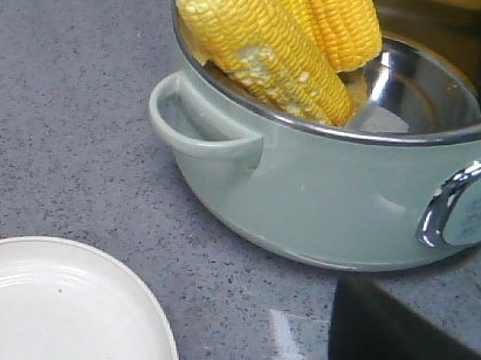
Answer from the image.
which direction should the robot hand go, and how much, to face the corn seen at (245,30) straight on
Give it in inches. 1.9 to the right; 1.2 up
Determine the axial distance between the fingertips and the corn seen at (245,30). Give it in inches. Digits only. 8.2
